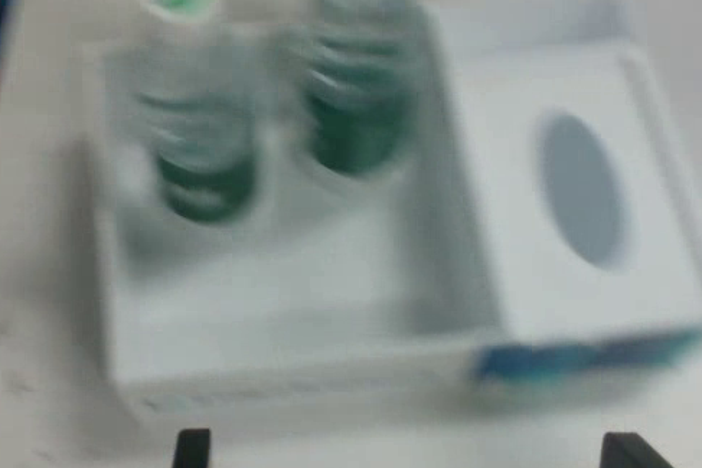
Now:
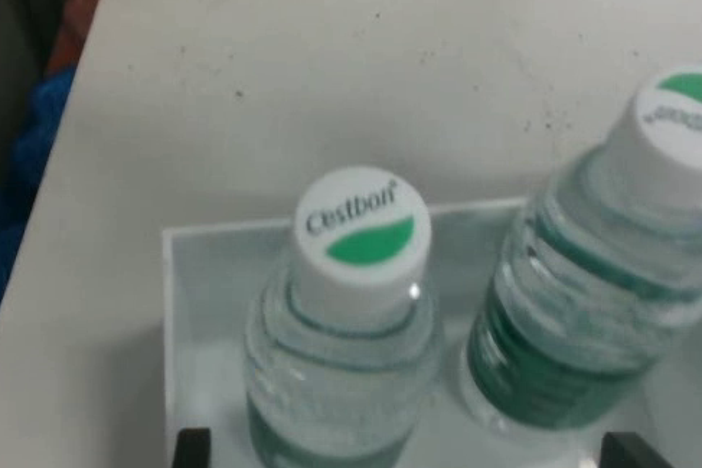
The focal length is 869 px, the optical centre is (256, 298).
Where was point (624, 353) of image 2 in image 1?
[374, 96]
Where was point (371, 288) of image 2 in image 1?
[195, 37]
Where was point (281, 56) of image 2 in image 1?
out of view
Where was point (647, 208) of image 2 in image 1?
out of view
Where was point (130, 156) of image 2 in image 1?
[69, 13]
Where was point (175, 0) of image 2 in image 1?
out of view
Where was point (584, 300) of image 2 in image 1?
[343, 59]
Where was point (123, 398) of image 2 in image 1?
[70, 182]
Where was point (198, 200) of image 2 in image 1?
[121, 44]
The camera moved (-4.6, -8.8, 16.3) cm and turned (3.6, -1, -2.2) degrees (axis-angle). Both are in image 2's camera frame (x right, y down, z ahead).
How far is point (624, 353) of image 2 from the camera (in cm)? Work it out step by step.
In image 1: (374, 96)
Lens distortion: small
With the camera's turn undone = (374, 96) rotated by (-3.6, 1, 2.2) degrees = (394, 157)
Disparity in x = 394 - 624 = -230 px
Pixels from centre = 394 - 256 = 138 px
Depth = (focal length * move right - pixels from centre * move ahead) / disparity = (869 * (-4.6) - 138 * 16.3) / (-230) = (-3997.4 - 2249.4) / (-230) = -6246.8 / (-230) = 27.2 cm
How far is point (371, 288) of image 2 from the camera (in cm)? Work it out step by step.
In image 1: (195, 37)
Lens distortion: small
With the camera's turn undone = (195, 37) rotated by (-3.6, 1, 2.2) degrees = (220, 94)
Disparity in y = 94 - 288 = -194 px
Pixels from centre = 94 - 298 = -204 px
Depth = (focal length * move down - pixels from centre * move ahead) / disparity = (869 * (-8.8) - (-204) * 16.3) / (-194) = (-7647.2 - (-3325.2)) / (-194) = -4322 / (-194) = 22.3 cm
